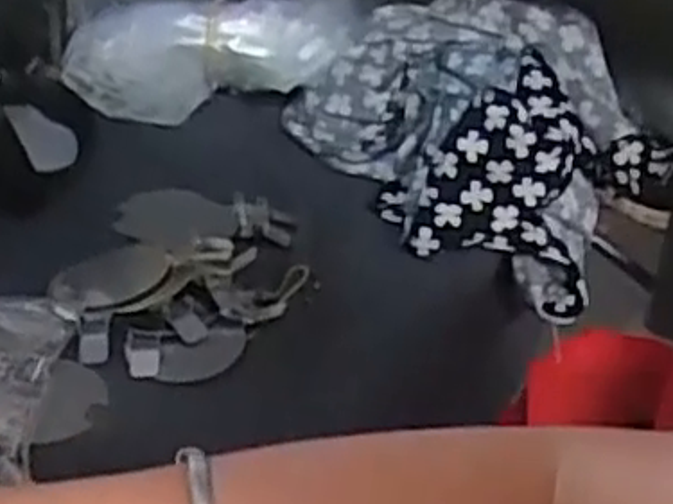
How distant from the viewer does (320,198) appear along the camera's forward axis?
67.6 centimetres

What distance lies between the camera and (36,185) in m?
0.622

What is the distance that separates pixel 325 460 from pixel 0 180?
0.323m

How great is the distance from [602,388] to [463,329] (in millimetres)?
286

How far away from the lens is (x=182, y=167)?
674mm

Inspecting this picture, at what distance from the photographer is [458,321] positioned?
0.688 meters

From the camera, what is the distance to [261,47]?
727 millimetres

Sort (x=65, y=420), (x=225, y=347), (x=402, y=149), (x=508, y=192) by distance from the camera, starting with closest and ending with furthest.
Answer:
(x=65, y=420) → (x=225, y=347) → (x=508, y=192) → (x=402, y=149)

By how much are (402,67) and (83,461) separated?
0.329m

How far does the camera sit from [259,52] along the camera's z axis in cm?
72.7

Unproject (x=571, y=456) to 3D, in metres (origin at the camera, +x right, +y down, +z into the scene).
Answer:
(0.074, 0.065, 0.360)

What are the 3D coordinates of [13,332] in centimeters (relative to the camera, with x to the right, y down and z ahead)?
(-14.6, 3.6, 51.4)

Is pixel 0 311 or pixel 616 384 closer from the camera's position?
pixel 0 311

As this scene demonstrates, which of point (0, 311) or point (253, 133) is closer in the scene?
point (0, 311)

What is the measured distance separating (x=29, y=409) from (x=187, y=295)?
0.106m

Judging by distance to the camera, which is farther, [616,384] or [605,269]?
[605,269]

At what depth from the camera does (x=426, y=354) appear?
0.700 m

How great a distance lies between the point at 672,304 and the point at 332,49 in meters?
0.535

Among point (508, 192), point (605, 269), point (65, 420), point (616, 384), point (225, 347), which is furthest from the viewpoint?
point (605, 269)

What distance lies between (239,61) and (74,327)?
0.855 feet

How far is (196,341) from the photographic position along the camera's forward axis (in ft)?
1.789

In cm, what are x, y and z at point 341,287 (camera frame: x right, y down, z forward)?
(0.3, 2.0, 63.2)

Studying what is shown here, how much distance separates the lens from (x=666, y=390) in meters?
0.946
